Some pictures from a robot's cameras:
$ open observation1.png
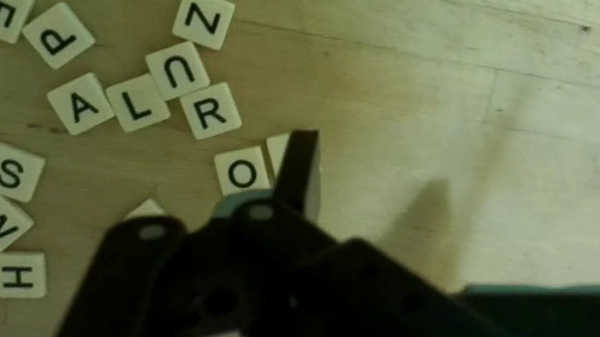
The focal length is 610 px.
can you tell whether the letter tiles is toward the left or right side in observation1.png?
left
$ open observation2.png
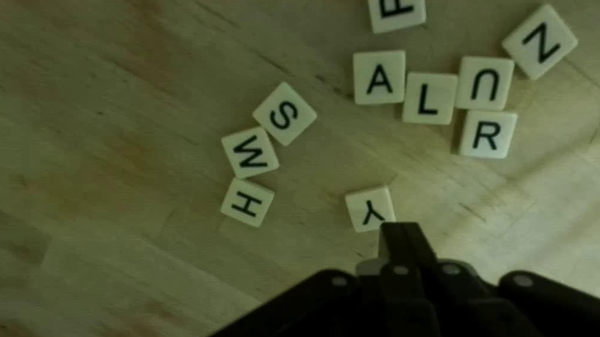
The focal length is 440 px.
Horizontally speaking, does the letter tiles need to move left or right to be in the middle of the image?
left
